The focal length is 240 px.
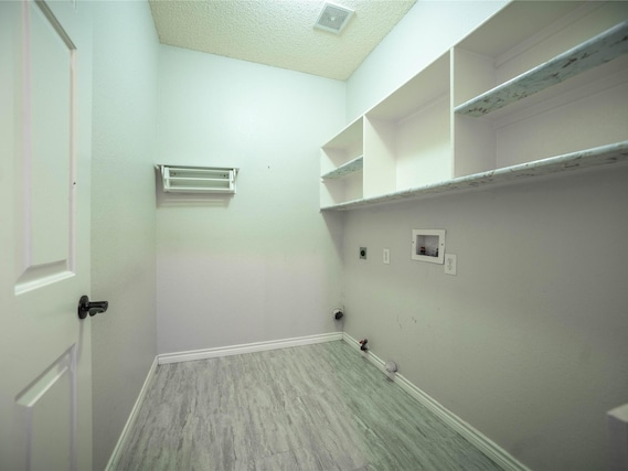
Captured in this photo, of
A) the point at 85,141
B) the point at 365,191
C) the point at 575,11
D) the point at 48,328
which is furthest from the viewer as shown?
the point at 365,191

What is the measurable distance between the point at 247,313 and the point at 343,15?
2567 mm

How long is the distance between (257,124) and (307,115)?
522 millimetres

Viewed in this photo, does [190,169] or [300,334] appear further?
[300,334]

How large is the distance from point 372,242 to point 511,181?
110 centimetres

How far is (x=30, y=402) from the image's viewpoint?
0.49 m

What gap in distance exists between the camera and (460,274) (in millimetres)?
1404

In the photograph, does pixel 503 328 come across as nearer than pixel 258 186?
Yes

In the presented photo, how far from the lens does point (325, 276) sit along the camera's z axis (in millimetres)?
2520

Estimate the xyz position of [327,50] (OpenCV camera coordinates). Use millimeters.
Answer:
(104, -1637, 2145)

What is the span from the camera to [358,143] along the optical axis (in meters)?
2.32

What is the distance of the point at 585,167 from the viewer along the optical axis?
0.91 meters

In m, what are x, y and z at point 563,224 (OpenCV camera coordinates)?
(0.98, -0.04, 1.02)

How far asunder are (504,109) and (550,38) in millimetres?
274

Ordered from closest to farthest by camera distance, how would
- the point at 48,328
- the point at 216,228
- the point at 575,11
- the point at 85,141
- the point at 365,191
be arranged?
the point at 48,328, the point at 85,141, the point at 575,11, the point at 365,191, the point at 216,228

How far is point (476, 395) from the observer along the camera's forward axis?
4.35 ft

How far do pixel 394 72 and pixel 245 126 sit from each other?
133 cm

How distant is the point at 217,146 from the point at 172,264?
1130 millimetres

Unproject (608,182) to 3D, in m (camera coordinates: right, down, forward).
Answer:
(1.03, -0.19, 0.91)

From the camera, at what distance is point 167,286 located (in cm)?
204

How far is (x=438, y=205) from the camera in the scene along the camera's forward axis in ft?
5.00

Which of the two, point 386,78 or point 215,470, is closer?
point 215,470

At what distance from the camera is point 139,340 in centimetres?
153
